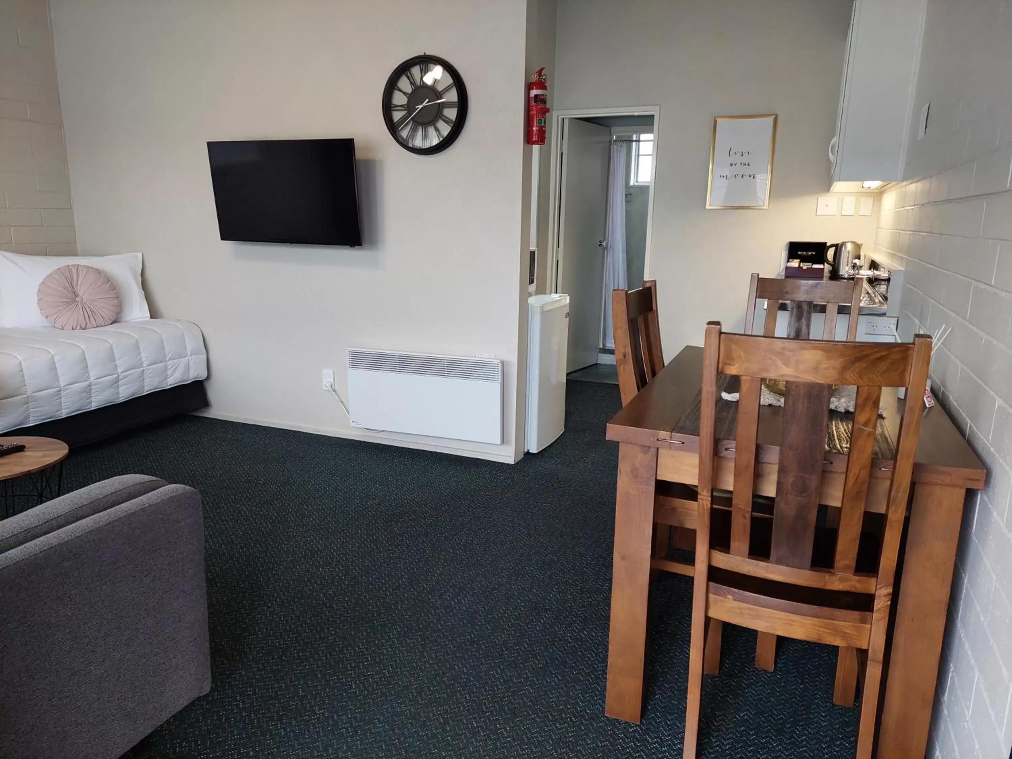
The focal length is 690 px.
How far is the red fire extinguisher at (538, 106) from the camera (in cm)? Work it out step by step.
Opposite edges: (539, 68), (536, 145)
True span ≈ 37.4 cm
Span in pixels = √((539 − 536)² + (145 − 68)²) = 77 px
Depth = focal length × true span ÷ span in pixels = 690 × 37.4 ÷ 77 = 335.1 cm
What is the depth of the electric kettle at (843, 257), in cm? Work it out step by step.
Opposite edges: (843, 241), (843, 278)
True span ≈ 22.0 cm
Span in pixels = 278 − 241 = 37 px
Depth = focal length × true span ÷ span in pixels = 690 × 22.0 ÷ 37 = 410.3 cm
